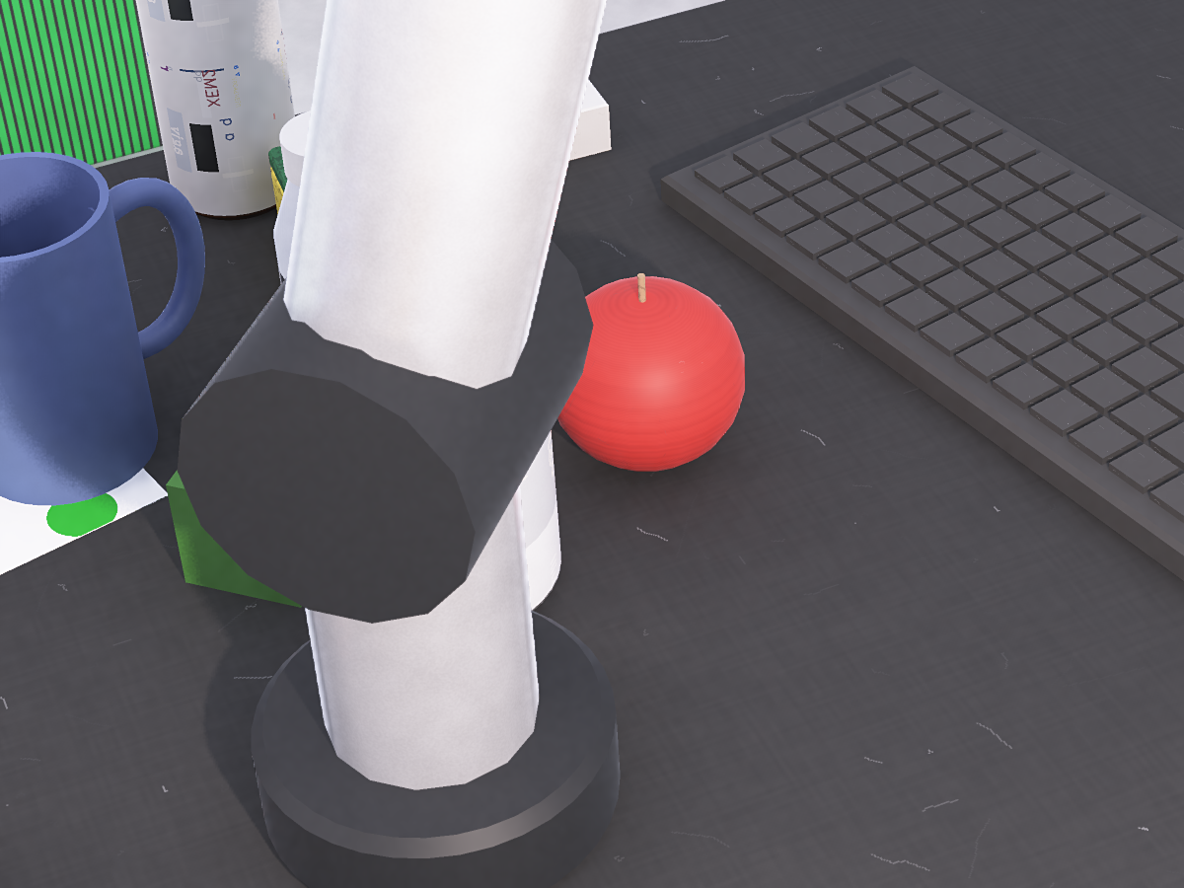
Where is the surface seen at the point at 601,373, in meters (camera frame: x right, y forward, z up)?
(0.003, 0.857, 0.023)

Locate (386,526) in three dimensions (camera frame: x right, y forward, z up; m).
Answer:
(-0.052, 0.654, -0.021)

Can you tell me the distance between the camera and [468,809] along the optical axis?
73.1 centimetres

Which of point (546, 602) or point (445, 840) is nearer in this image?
point (445, 840)

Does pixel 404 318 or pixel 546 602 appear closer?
pixel 404 318

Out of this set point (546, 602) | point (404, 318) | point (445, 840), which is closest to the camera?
point (404, 318)

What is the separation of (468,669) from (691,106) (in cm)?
42.2

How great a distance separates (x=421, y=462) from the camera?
636 millimetres

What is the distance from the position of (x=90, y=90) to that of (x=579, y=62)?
2.02 meters

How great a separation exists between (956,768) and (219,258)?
38.1 cm

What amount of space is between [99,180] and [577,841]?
0.934ft

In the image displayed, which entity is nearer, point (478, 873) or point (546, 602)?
point (478, 873)

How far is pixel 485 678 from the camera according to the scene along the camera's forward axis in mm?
720

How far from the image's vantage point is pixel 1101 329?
3.009 ft

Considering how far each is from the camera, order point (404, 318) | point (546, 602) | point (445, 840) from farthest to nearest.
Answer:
1. point (546, 602)
2. point (445, 840)
3. point (404, 318)

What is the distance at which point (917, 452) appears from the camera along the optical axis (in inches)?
35.30

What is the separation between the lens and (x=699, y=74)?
1096 mm

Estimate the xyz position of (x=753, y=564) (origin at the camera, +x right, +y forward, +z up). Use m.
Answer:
(0.053, 0.856, -0.040)

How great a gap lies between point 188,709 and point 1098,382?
1.076 ft

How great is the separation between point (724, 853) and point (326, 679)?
12.9cm

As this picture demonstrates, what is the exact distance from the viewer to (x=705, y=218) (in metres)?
1.00

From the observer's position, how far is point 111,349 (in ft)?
2.87

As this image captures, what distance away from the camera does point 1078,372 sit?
89.9 centimetres
